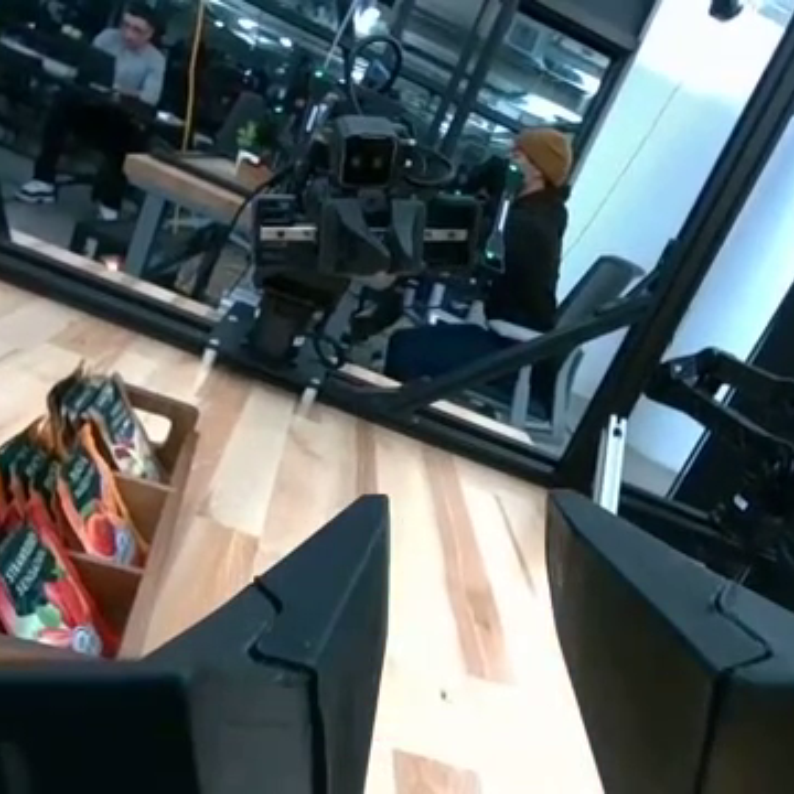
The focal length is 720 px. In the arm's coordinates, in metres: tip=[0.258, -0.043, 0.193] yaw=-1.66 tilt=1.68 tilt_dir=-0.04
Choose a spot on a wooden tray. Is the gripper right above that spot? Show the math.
Wooden tray: pixel (126, 587)
Spot straight below the gripper: below the image
Offset right in the image ≈ -0.078 m
Offset up in the image ≈ 0.180 m
Image right, in the arm's axes = (cos(yaw), sin(yaw)) = (cos(-1.66), sin(-1.66)) = (-0.089, -0.996)
Image up, in the arm's axes = (-sin(yaw), cos(yaw)) = (0.996, -0.089)
Move = offset right × image right + offset up × image up = -0.078 × (-0.089, -0.996) + 0.180 × (0.996, -0.089) = (0.186, 0.062) m
Goal = tip + move = (0.258, -0.043) + (0.186, 0.062) = (0.444, 0.019) m
Distance to move = √(0.186² + 0.062²) = 0.196 m
Lined up (within 0.02 m)? 0.196 ≥ 0.02, so no
